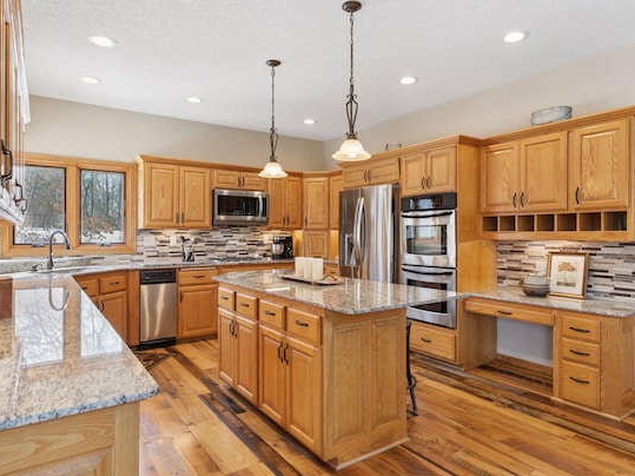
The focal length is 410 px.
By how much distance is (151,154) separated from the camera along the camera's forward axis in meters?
5.24

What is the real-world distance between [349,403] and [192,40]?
2.88 meters

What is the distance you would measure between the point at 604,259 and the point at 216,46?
11.9 ft

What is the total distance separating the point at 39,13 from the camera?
282cm

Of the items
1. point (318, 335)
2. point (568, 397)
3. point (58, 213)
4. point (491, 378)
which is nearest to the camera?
point (318, 335)

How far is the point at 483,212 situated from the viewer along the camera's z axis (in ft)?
13.3

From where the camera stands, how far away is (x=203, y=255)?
18.5 ft

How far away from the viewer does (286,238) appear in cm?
626

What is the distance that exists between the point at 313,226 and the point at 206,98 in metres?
2.32

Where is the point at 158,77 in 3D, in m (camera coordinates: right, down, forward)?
(-1.53, -1.55, 3.98)

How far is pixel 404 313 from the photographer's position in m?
2.62

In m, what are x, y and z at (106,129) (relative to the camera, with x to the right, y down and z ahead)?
(-2.54, -1.31, 4.95)

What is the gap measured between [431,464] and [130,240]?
4282mm

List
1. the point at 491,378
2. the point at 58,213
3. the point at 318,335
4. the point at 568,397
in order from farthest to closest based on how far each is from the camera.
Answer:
the point at 58,213 → the point at 491,378 → the point at 568,397 → the point at 318,335

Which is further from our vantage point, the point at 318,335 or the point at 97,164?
the point at 97,164

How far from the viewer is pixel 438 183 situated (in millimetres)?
4077

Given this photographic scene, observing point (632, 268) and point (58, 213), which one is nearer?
point (632, 268)

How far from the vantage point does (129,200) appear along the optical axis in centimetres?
513

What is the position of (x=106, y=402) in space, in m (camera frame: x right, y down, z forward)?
(-0.49, 0.39, 0.96)

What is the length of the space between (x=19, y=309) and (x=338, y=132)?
196 inches

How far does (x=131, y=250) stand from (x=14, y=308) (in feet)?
10.4

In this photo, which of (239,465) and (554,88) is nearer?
(239,465)

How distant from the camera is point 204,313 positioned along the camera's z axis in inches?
195
